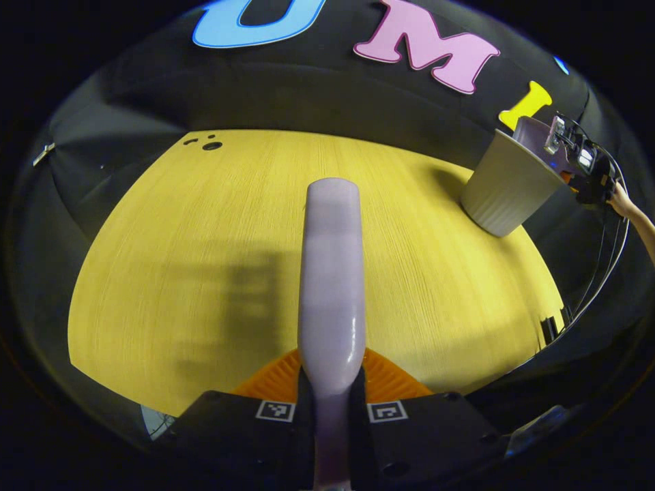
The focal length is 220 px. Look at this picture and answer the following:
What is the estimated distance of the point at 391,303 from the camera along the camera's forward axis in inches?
10.37

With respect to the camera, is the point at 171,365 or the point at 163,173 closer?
the point at 171,365

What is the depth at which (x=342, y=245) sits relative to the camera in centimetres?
12.3

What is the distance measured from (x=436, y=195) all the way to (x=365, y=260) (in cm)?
29.6

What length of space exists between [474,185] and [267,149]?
1.611ft

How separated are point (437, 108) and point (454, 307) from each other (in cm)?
55.4

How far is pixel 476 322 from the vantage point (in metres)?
0.259

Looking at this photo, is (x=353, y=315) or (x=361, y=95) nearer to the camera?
(x=353, y=315)

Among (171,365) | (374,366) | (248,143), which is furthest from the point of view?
(248,143)

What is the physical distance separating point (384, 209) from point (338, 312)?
0.311 metres

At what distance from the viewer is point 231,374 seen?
6.90 inches

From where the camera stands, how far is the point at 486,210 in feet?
1.255

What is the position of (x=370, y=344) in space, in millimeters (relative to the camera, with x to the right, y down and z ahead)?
(50, 129, 225)

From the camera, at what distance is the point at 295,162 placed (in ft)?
1.411

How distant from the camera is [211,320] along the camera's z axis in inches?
8.23

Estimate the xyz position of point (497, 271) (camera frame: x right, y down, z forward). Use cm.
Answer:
(33.7, 5.7, 33.6)

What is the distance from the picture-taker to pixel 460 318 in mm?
261

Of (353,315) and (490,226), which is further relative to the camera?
(490,226)

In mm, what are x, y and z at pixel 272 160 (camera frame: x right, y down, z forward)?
(-117, -206, 423)

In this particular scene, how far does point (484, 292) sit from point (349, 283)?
0.324 meters

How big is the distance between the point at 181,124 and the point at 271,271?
59.7 cm

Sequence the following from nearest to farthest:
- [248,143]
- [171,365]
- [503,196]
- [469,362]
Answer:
1. [171,365]
2. [469,362]
3. [503,196]
4. [248,143]

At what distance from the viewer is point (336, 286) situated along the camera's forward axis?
4.42 inches
